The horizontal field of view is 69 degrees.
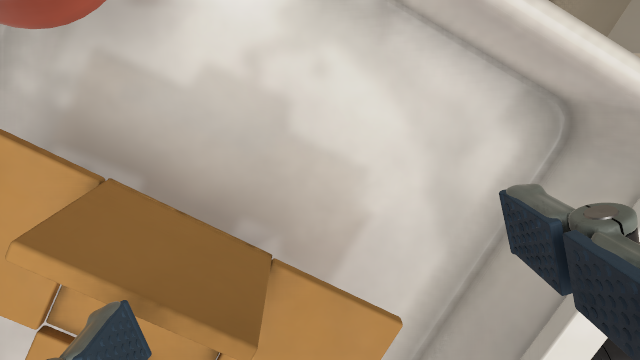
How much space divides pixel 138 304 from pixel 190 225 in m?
0.084

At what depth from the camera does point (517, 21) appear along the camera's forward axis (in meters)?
0.250

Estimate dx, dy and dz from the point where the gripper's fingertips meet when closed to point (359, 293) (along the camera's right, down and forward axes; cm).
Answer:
(3.7, 7.0, 25.6)

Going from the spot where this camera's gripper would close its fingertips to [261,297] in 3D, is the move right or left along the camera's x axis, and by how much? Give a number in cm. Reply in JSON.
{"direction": "left", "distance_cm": 3.0}

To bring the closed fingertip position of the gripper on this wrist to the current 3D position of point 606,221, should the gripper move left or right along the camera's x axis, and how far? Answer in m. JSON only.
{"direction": "right", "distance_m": 0.075}

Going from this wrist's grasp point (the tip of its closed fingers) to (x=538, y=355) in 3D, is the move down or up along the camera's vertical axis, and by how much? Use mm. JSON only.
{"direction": "down", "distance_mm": 81}

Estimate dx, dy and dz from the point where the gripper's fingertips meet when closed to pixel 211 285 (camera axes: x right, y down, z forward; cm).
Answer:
(-5.3, 1.7, 5.8)

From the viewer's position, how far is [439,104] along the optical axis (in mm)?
381

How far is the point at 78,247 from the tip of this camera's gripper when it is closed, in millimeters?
110

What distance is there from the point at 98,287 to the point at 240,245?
10.2 centimetres

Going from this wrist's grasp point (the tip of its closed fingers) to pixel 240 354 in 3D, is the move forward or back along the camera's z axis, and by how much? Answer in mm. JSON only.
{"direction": "forward", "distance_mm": 32}

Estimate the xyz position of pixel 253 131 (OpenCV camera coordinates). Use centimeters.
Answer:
(-5.5, -4.0, 38.2)

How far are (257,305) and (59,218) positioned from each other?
0.333ft

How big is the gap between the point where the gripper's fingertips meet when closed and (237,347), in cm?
6.0

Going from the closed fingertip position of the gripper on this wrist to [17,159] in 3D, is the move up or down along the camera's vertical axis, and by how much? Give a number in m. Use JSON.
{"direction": "up", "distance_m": 0.046}

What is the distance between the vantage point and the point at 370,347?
11.82 inches

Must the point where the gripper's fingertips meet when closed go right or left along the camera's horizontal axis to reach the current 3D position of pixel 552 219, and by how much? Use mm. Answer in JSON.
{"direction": "right", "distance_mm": 67}

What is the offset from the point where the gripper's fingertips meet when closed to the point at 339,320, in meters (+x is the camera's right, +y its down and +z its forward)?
(0.013, 0.055, 0.126)

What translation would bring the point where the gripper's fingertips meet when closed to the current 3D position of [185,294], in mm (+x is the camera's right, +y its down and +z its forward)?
(-60, 17, 41)

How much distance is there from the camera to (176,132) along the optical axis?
38.0 cm
